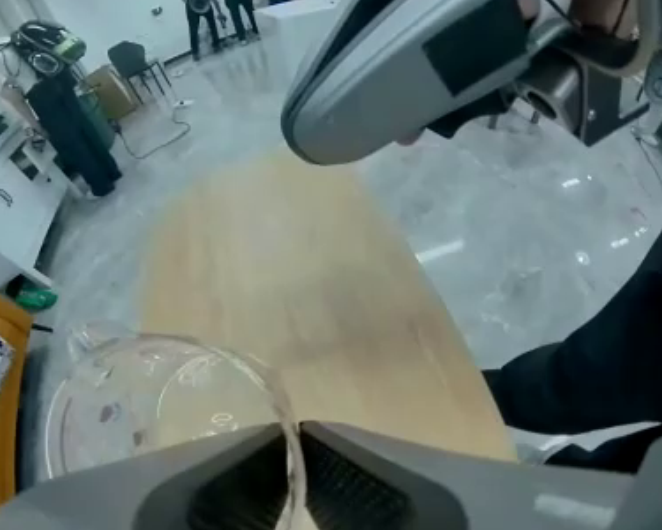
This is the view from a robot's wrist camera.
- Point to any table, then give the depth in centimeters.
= (295, 271), 42.1 centimeters
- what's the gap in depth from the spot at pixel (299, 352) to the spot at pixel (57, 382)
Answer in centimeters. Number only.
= 38.5
